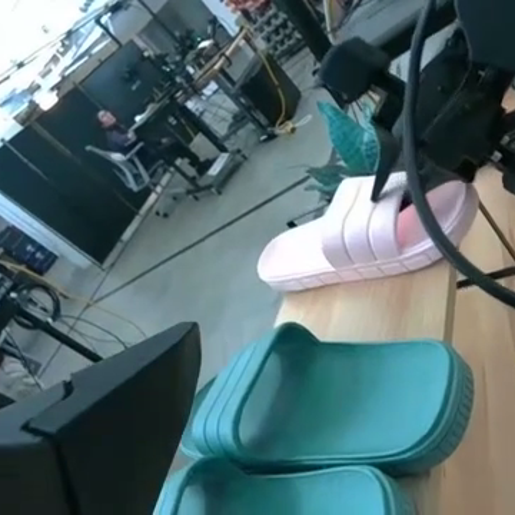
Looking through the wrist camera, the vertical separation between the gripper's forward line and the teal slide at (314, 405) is 149 mm down.
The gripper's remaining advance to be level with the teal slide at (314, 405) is 173 mm.
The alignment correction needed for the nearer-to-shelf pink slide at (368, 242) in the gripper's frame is 26 mm to the right and 59 mm down.
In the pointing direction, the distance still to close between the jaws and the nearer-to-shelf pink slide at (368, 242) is 267 mm.
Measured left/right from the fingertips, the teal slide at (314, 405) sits 17 mm to the left.
